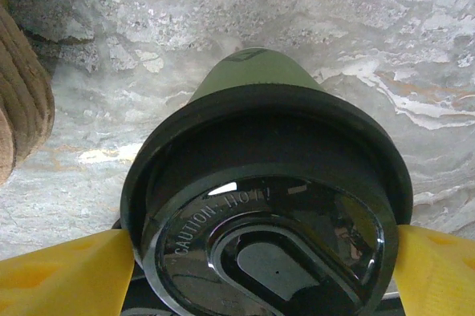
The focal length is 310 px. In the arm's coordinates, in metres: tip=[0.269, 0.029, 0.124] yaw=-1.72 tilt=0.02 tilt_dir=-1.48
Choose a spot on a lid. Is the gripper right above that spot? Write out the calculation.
Lid: pixel (265, 245)
Where the gripper would land: (261, 242)
Offset right in the picture ≈ 0.001 m
Offset up in the picture ≈ 0.009 m
Picture right, in the arm's axes = (cos(yaw), sin(yaw)) = (cos(-1.72), sin(-1.72)) = (-0.149, -0.989)
Picture up, in the arm's axes = (-sin(yaw), cos(yaw)) = (0.989, -0.149)
Move = offset right * picture right + offset up * picture up = 0.001 * (-0.149, -0.989) + 0.009 * (0.989, -0.149) = (0.009, -0.002) m
New position = tip + move = (0.269, 0.029) + (0.009, -0.002) = (0.278, 0.027) m
Distance to move = sqrt(0.009^2 + (-0.002)^2) = 0.009 m
Lined up (within 0.02 m)? 0.009 < 0.02, so yes
